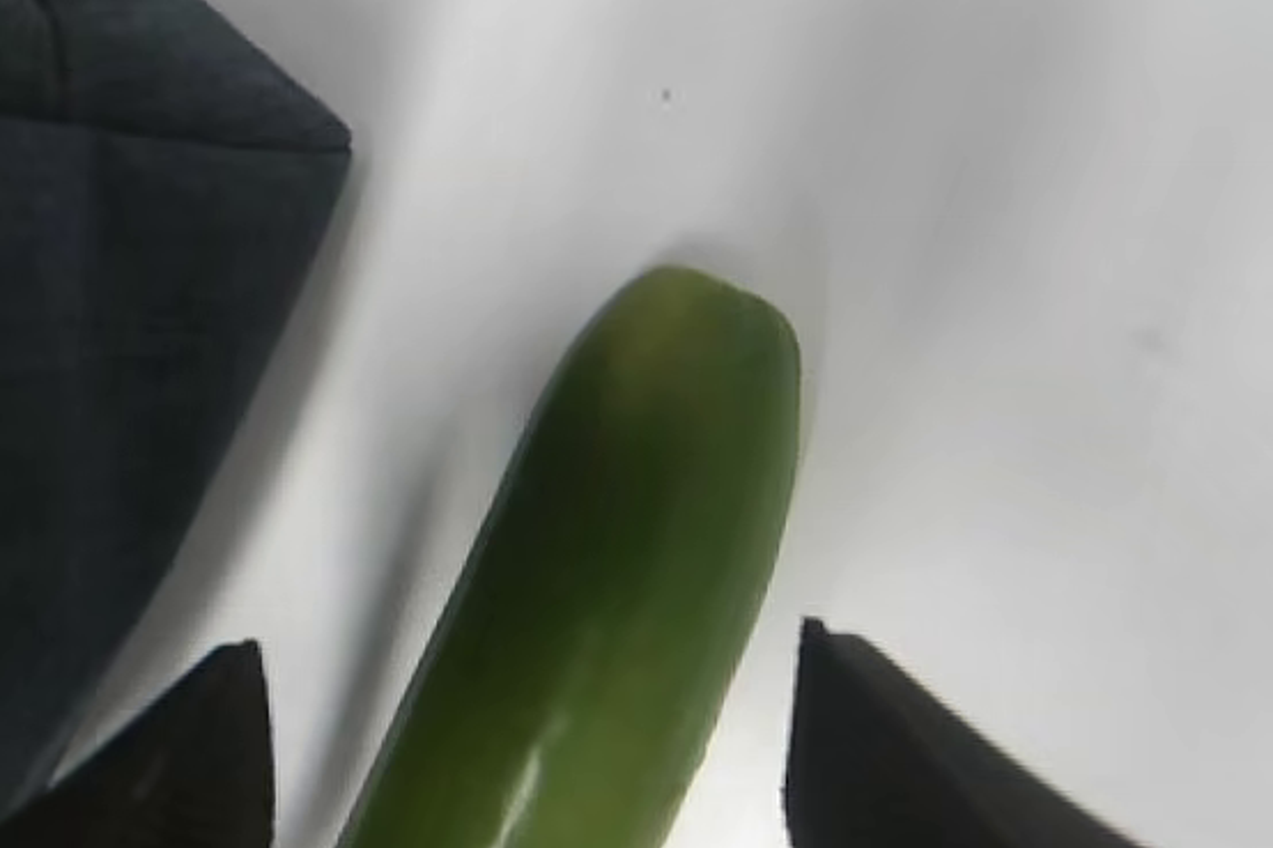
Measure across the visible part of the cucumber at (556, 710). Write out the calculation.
Real size ~ 4.5 cm
Endpoints: (425, 650), (692, 772)
Apparent size = sqrt((692 - 425)**2 + (772 - 650)**2) = 294 px
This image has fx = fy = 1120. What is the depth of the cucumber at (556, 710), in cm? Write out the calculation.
Depth = focal length * real size / apparent size = 1120 * 4.5 / 294 = 17.1 cm
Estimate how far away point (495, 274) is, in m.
0.21
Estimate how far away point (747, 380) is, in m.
0.17
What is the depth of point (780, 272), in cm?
19.9
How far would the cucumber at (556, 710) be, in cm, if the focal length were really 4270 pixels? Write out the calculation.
Depth = focal length * real size / apparent size = 4270 * 4.5 / 294 = 65.4 cm
